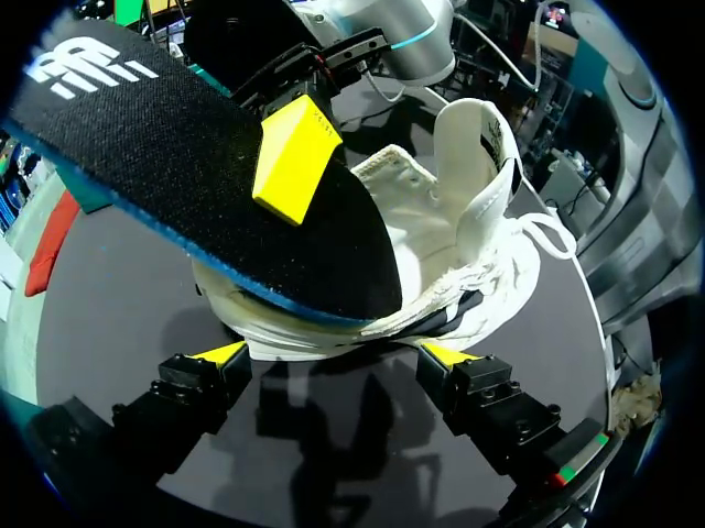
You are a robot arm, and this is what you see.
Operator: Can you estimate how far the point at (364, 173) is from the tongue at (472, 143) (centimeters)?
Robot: 6.1 centimeters
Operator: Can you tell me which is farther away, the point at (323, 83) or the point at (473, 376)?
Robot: The point at (323, 83)
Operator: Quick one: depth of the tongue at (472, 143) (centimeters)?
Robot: 9.2 centimeters
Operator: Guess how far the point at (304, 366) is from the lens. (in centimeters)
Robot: 16.8 centimeters
